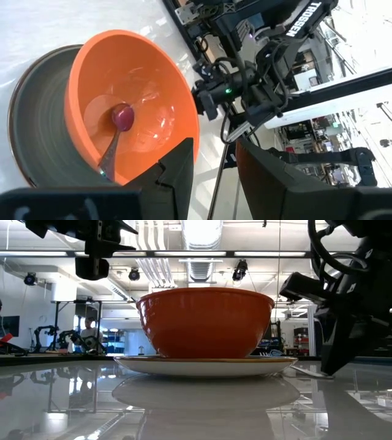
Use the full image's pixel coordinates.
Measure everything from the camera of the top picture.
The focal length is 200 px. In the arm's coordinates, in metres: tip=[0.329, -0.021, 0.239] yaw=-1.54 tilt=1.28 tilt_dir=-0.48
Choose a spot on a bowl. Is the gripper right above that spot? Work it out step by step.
Bowl: at (135, 104)
Spot straight below the gripper: (24, 198)
Gap right in the image ≈ 0.078 m
Gap up in the image ≈ 0.162 m
Image right, in the arm's axes = (cos(yaw), sin(yaw)) = (cos(-1.54), sin(-1.54)) = (0.031, -1.000)
Image up, in the arm's axes = (-sin(yaw), cos(yaw)) = (1.000, 0.031)
Move = gap right × image right + gap up × image up = 0.078 × (0.031, -1.000) + 0.162 × (1.000, 0.031) = (0.164, -0.073) m
Goal = tip + move = (0.329, -0.021) + (0.164, -0.073) = (0.493, -0.094) m
Distance to move = √(0.164² + (-0.073)²) = 0.180 m
Lined up (within 0.02 m)? 0.180 ≥ 0.02, so no
